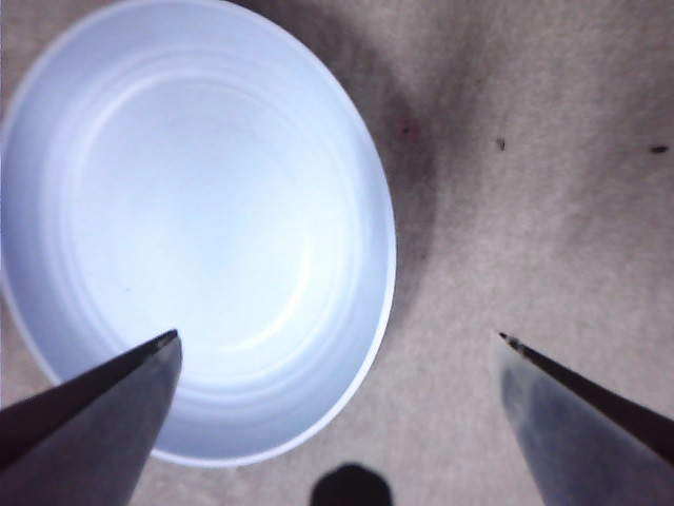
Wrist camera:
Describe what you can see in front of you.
A round, shallow dish with a raised rim sits on the left side of a plain surface, and it looks empty. A few small dark specks and a reddish mark are on the surface to its right. The tips of my gripper reach in from the lower left and lower right.
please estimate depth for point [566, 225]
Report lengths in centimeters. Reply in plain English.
Point [566, 225] has a depth from the camera of 18.1 cm.
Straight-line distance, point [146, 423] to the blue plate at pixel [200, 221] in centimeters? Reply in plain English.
The distance of point [146, 423] from the blue plate at pixel [200, 221] is about 13.0 cm.
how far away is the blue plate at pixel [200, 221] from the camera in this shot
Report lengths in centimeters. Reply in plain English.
The distance from the camera to the blue plate at pixel [200, 221] is 22.7 cm.
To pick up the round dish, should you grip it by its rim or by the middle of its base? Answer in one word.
Rim
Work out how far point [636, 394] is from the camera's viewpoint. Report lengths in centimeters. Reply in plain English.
The distance from the camera to point [636, 394] is 18.4 cm.
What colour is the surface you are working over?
It is a greyish brown.
